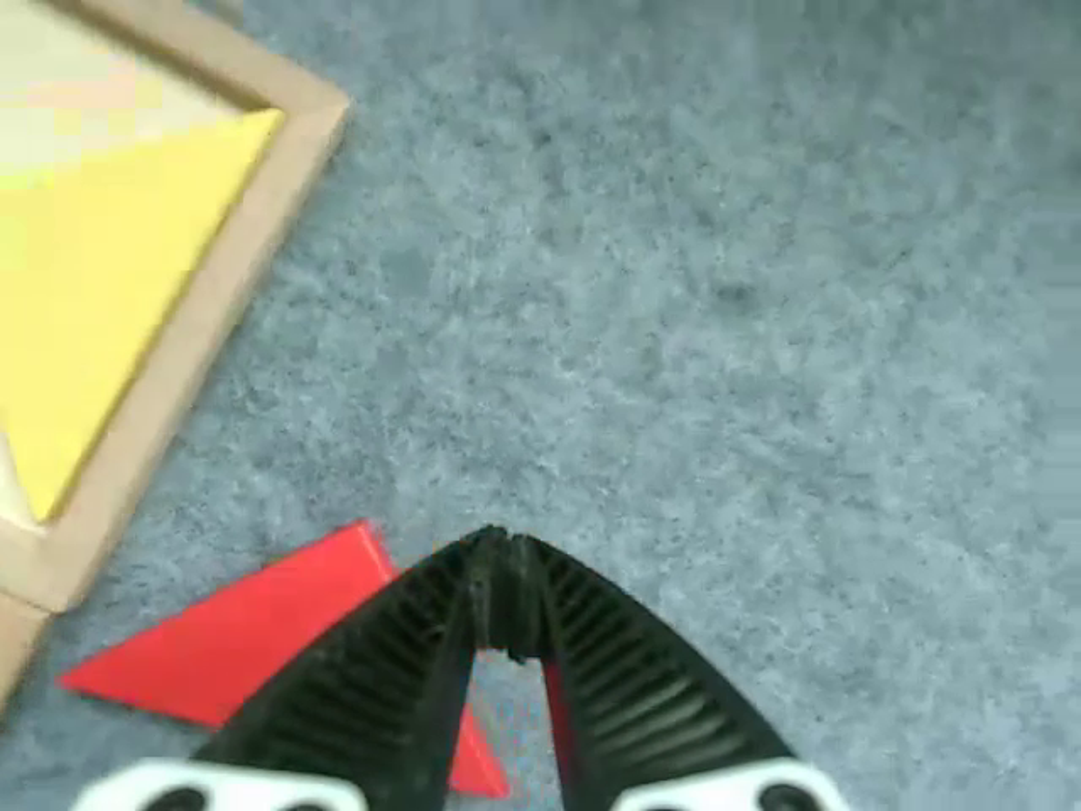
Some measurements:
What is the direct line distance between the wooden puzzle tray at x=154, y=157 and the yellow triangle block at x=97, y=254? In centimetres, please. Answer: The wooden puzzle tray at x=154, y=157 and the yellow triangle block at x=97, y=254 sit about 2.2 centimetres from each other.
